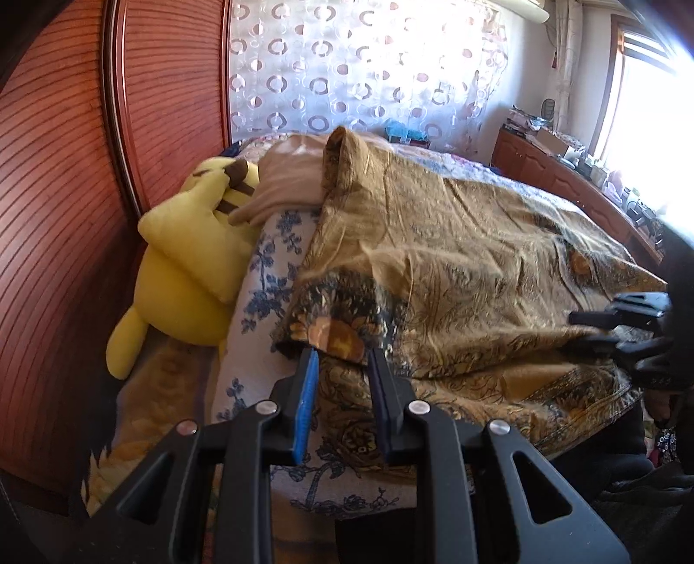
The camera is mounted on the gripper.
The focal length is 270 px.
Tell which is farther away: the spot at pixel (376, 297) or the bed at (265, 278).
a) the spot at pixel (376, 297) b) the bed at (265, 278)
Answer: b) the bed at (265, 278)
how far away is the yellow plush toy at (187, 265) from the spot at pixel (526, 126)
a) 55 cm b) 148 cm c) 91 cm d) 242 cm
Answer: d) 242 cm
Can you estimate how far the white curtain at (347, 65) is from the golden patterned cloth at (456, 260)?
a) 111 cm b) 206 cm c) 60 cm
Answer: b) 206 cm
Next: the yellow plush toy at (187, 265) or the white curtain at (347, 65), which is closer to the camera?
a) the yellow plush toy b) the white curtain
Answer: a) the yellow plush toy
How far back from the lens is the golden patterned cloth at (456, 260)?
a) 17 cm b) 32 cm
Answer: a) 17 cm
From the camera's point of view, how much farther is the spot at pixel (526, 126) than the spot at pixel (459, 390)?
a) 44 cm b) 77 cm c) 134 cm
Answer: c) 134 cm
